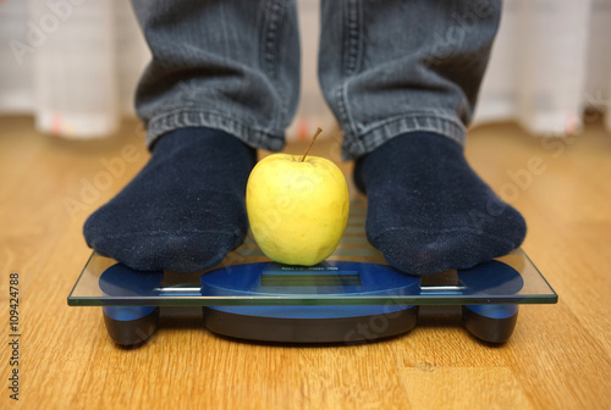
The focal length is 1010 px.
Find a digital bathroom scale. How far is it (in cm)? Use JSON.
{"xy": [310, 294], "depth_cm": 63.3}
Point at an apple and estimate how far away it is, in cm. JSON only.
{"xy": [297, 208], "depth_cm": 65.3}
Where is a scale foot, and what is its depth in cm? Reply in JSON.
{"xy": [490, 321], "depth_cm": 64.4}
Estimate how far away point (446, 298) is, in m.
0.633
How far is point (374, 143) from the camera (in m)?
0.787
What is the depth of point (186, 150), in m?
0.750
